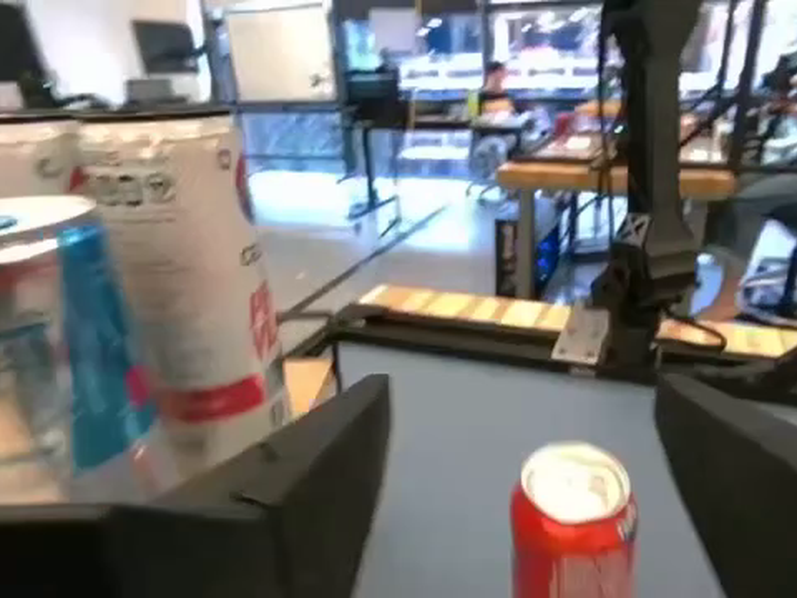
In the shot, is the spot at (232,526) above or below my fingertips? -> The spot at (232,526) appears below the fingertips in the shot.
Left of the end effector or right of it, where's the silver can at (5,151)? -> Going by the photo, left.
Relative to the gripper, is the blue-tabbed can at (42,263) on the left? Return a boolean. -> true
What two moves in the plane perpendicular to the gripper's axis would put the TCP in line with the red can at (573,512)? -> To center the red can at (573,512) on the tool axis, the gripper moves 38 mm to the right and 126 mm down.
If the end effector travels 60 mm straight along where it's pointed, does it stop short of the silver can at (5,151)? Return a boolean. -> true
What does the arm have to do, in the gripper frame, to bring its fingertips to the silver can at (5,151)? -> Move the gripper 179 mm to the left, 41 mm up and 102 mm forward.
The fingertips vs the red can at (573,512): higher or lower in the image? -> In the image, the fingertips appear higher than the red can at (573,512).
